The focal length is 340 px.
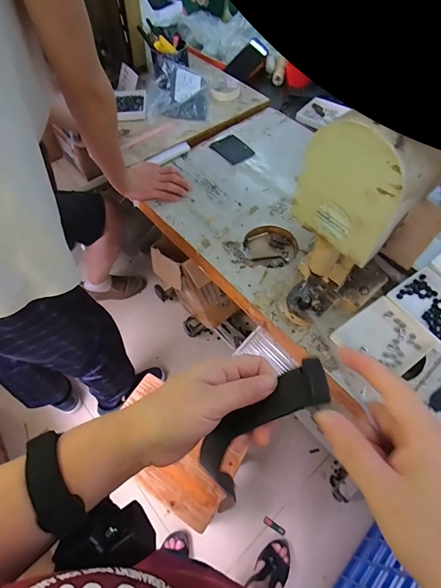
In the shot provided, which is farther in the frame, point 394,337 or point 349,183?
point 394,337

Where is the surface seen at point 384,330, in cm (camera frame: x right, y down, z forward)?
(30.0, 6.7, 62.1)

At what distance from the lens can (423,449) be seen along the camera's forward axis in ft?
0.595

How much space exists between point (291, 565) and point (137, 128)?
1374 mm

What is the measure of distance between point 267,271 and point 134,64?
875 millimetres

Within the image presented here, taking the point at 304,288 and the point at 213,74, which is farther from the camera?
the point at 213,74

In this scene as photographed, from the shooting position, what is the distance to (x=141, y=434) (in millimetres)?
221

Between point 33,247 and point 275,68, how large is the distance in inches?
41.45

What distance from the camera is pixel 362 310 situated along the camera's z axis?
628 mm

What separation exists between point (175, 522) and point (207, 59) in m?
1.535

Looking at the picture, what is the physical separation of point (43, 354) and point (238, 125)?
2.534 ft

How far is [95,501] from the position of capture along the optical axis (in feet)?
0.775

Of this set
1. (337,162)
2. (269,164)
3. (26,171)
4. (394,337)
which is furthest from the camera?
(269,164)

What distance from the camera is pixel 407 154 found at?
317mm

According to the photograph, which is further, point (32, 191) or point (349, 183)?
point (32, 191)

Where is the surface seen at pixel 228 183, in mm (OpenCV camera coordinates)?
(20, -272, 836)

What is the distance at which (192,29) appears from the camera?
3.958 feet

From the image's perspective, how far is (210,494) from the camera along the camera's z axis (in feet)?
2.488

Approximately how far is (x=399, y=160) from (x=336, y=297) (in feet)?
1.145

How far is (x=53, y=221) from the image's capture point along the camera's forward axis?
580mm

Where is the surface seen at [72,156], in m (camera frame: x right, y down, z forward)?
(-0.832, -0.767, 1.898)

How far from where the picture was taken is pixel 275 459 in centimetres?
115.7

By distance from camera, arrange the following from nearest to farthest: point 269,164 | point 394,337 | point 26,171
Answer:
point 26,171 → point 394,337 → point 269,164
